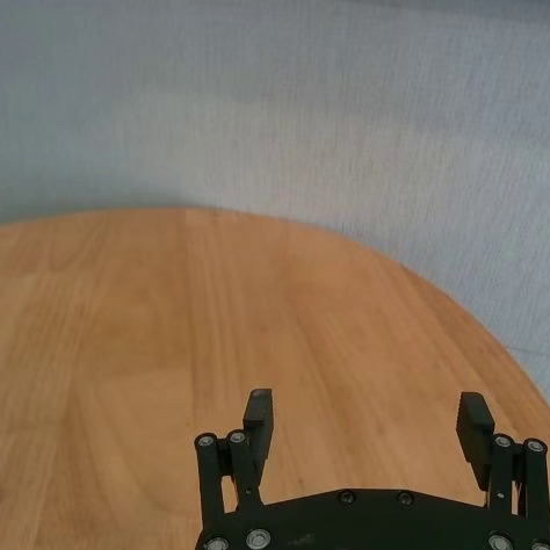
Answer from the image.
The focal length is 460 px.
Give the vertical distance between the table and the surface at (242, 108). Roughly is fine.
Roughly 111 millimetres
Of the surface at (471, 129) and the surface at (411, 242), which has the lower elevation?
The surface at (411, 242)
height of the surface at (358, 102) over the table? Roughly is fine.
Roughly 130 millimetres
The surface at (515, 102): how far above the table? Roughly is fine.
Roughly 147 millimetres
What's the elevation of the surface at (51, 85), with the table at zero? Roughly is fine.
Roughly 109 millimetres
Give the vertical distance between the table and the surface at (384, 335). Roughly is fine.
Roughly 0 millimetres
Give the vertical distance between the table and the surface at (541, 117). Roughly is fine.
Roughly 138 millimetres
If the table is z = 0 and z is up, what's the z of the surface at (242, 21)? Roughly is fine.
Roughly 185 millimetres
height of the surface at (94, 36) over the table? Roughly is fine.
Roughly 160 millimetres
